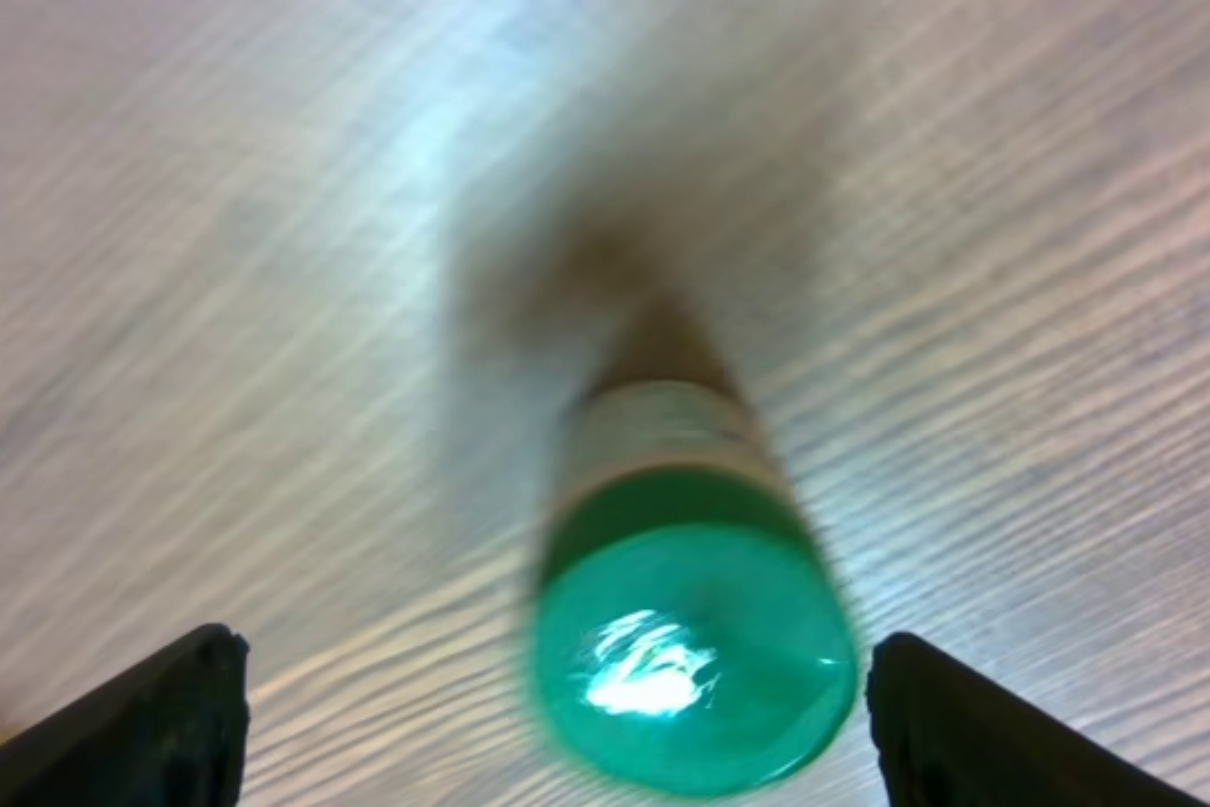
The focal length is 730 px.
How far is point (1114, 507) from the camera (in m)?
0.209
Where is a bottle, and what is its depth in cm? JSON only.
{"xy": [693, 642], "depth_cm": 12.5}
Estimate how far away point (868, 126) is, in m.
0.177
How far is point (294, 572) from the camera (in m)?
0.227
